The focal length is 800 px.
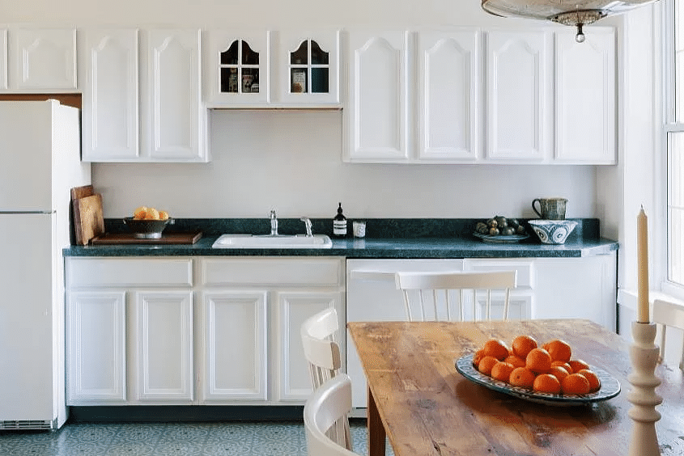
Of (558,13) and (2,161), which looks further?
(2,161)

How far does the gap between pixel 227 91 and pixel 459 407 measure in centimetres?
273

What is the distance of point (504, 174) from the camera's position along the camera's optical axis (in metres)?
4.81

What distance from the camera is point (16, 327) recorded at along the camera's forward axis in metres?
3.83

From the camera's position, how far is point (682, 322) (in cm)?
262

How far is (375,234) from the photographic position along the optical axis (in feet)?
15.6

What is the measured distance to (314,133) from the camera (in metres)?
4.70

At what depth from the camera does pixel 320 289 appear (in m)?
4.15

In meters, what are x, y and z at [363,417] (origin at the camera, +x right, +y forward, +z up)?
(0.11, 4.28, -1.00)

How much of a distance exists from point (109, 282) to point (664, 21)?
124 inches

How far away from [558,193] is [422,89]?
110 centimetres

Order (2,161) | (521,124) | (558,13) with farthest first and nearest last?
1. (521,124)
2. (2,161)
3. (558,13)

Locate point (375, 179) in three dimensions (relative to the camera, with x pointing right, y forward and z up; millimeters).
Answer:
(194, 4759, 289)

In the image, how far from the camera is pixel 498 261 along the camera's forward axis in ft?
13.9

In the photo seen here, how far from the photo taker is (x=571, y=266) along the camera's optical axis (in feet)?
14.1

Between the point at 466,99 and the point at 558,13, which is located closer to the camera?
the point at 558,13

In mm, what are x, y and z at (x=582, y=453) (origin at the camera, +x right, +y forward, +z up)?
(486, 1705, -459)

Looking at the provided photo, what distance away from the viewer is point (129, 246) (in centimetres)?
408

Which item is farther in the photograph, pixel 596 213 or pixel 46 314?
pixel 596 213

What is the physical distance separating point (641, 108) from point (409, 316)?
1938mm

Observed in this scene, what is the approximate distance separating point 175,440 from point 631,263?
8.34 ft

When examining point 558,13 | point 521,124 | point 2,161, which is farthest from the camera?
point 521,124

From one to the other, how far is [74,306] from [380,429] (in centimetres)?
198
